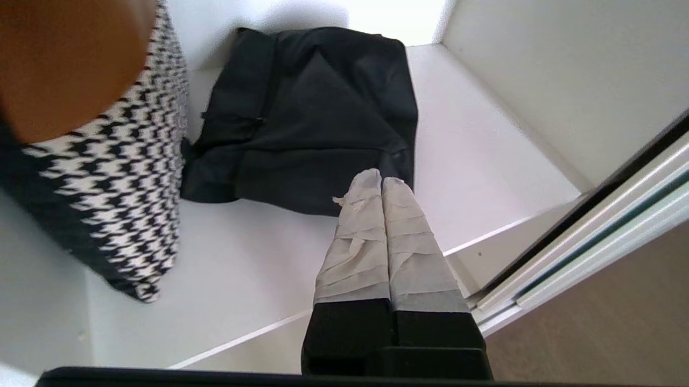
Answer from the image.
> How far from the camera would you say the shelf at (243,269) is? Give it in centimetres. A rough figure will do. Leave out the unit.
43
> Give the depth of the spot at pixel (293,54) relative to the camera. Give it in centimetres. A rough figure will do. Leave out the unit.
56
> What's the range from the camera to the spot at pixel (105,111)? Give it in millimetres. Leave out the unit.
265
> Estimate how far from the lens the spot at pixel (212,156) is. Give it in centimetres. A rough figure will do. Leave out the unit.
44
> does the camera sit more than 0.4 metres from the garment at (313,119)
Yes.
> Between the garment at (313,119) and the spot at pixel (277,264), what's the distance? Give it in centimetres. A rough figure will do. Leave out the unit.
20
